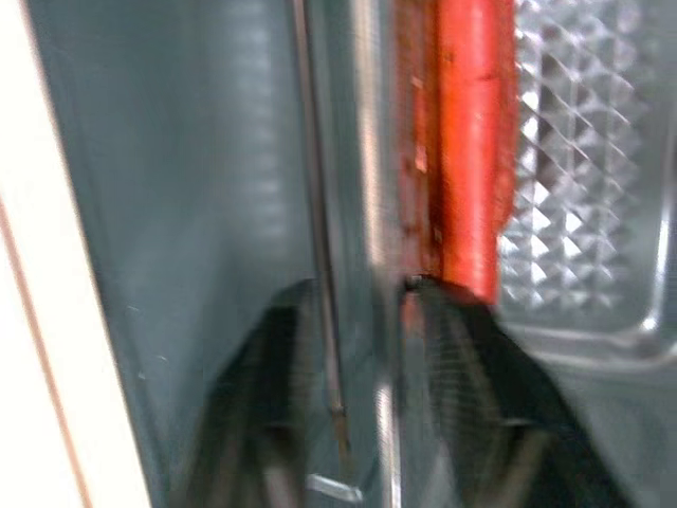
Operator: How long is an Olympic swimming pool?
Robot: An Olympic swimming pool is 50 metres long.
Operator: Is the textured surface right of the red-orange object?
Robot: Yes, it is just to the right of the red-orange object.
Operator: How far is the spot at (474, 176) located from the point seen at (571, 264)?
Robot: Around 155 millimetres
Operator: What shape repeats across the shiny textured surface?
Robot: Diamonds
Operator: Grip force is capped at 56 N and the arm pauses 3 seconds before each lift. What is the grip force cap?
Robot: 56 N
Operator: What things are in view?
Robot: There are dark gripper fingers, a thin dark rod, a pale metallic-looking bar, a red-orange rounded object, a shiny textured surface and a pale strip on a grey background.
